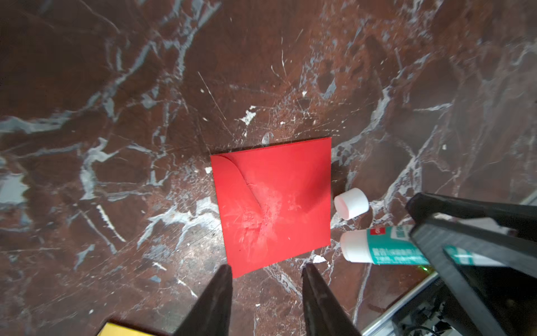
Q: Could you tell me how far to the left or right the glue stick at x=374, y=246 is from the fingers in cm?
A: right 7
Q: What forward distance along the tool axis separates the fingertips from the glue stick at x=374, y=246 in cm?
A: 3
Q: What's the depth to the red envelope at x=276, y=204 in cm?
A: 17
